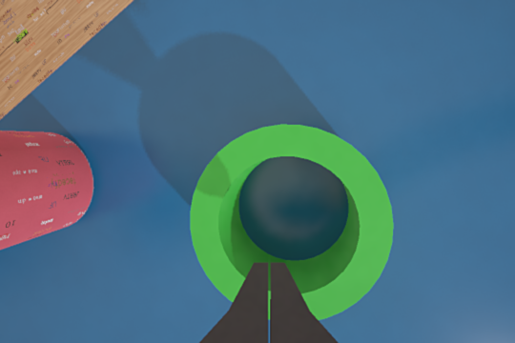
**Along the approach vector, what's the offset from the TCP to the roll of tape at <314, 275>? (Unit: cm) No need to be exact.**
approximately 3 centimetres

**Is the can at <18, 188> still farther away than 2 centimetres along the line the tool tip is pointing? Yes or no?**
yes

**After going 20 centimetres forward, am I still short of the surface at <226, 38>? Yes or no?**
no

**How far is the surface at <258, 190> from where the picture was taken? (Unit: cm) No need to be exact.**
approximately 21 centimetres

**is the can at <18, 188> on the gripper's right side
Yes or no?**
no

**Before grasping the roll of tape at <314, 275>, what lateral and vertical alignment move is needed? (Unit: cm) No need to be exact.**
right: 3 centimetres; down: 3 centimetres

